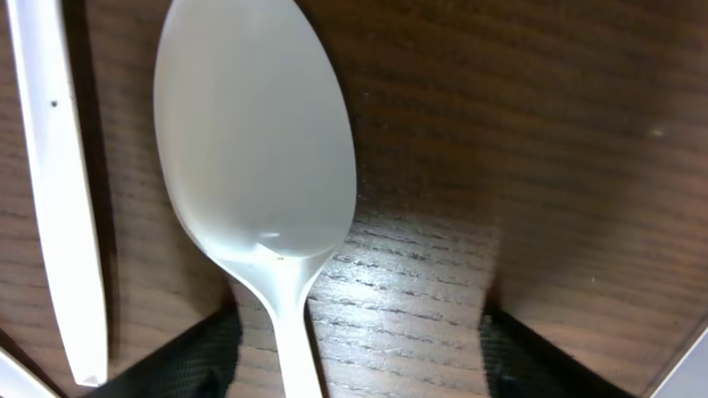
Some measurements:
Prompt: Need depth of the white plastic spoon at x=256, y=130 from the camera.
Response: 7.0 centimeters

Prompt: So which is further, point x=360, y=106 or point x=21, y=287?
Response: point x=21, y=287

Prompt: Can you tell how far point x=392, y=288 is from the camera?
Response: 8.9 centimeters

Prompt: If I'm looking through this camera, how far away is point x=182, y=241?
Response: 8.2 centimeters

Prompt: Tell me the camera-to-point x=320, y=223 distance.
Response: 7.8 centimeters

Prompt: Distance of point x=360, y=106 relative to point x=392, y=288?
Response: 4.4 centimeters

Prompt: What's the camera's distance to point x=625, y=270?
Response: 8.6 centimeters

